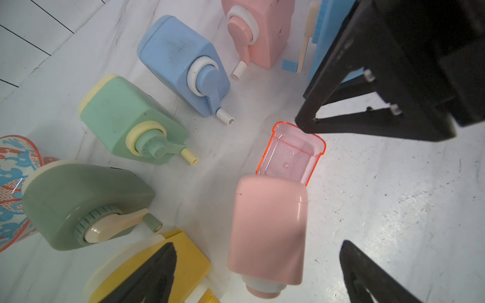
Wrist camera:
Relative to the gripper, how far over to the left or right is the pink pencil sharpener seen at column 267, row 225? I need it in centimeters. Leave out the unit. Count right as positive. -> +1.1
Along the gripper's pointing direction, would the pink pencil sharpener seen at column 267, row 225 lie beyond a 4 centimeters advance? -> no
